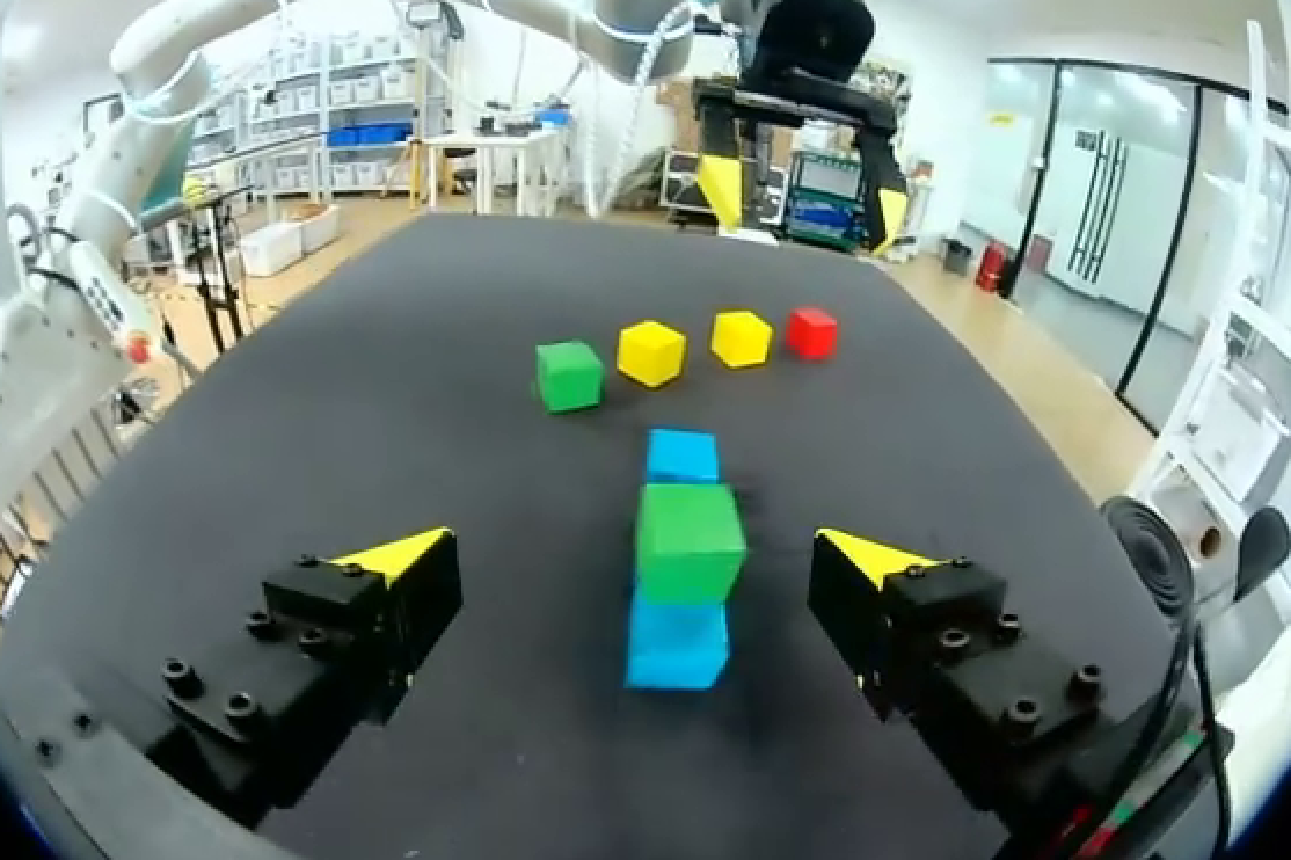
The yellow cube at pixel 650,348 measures 4 centimetres across.
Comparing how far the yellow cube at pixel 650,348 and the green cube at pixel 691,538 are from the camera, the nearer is the green cube.
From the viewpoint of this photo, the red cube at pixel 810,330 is 38 centimetres away.
